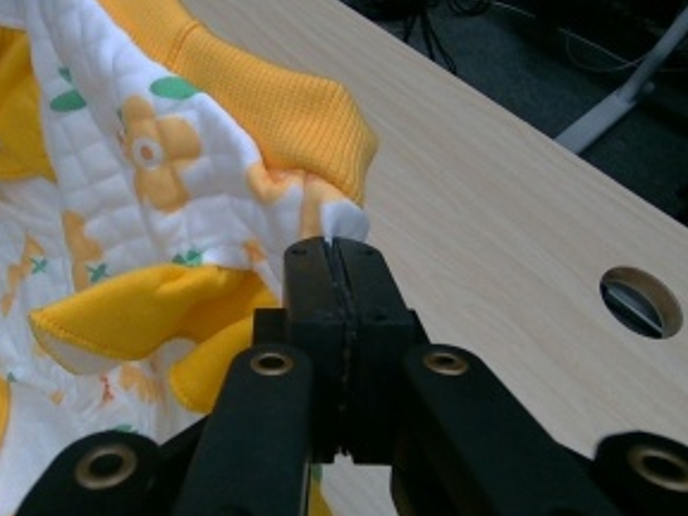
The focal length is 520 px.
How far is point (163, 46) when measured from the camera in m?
0.108

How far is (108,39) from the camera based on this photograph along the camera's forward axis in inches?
4.15

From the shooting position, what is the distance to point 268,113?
9.6 centimetres

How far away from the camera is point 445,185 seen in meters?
0.361

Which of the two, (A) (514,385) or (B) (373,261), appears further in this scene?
(A) (514,385)

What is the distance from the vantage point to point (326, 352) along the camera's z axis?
7.7 cm

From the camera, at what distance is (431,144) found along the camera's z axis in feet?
1.247

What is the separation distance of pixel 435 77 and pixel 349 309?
38.5 cm

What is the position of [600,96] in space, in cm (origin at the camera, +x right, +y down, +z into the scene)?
(75.0, -47.6, 161.0)

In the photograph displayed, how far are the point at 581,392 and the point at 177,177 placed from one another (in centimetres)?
26.5

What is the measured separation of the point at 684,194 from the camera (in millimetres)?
1426

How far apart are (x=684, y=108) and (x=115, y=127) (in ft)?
6.245

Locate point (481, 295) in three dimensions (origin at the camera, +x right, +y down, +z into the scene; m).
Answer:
(0.080, 0.022, 0.318)

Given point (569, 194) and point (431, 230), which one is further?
point (569, 194)

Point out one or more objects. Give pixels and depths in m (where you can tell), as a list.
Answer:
- ribbed orange band (280, 106)
- garment (137, 201): 0.123 m

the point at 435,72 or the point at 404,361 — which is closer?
the point at 404,361

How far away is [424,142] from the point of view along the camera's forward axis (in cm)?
38.1

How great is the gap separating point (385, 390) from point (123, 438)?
0.037 m
